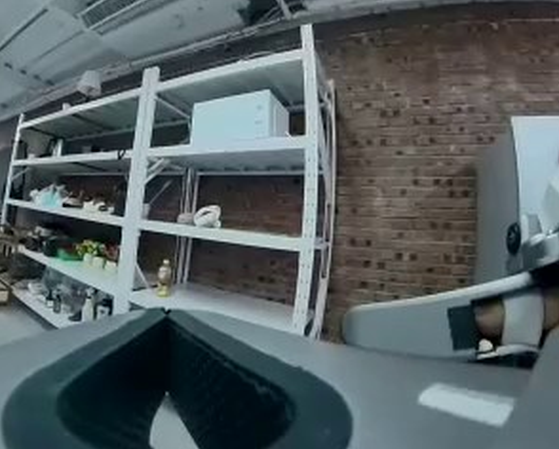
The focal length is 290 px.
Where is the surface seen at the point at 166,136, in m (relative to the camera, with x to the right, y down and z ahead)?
(-0.891, -0.722, 2.132)

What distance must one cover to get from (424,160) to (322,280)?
894 millimetres

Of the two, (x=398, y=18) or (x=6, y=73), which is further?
(x=6, y=73)

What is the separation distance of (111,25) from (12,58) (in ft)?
6.593

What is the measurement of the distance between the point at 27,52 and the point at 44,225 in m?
2.217

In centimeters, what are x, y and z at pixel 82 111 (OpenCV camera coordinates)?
(-148.5, -87.8, 173.6)

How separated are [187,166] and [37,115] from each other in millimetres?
3357

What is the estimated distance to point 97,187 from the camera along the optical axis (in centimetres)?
234.1

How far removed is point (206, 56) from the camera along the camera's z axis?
6.902ft

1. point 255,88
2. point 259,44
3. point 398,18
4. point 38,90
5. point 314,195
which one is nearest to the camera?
point 314,195

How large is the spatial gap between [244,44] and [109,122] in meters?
1.349

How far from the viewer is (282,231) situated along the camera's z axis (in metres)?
1.895

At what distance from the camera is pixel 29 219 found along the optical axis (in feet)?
8.557

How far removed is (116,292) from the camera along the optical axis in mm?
1446

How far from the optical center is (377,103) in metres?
1.769

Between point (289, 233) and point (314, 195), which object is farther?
point (289, 233)

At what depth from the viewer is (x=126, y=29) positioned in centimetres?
170.7

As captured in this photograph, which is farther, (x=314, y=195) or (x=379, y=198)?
(x=379, y=198)

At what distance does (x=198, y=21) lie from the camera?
1755 millimetres

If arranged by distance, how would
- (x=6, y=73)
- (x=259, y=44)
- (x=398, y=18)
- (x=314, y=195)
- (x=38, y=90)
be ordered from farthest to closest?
(x=38, y=90)
(x=6, y=73)
(x=259, y=44)
(x=398, y=18)
(x=314, y=195)

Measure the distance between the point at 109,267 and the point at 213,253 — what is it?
758 mm

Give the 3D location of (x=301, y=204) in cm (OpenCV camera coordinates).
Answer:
(13.8, -12.3, 187.1)

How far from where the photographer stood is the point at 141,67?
2269mm
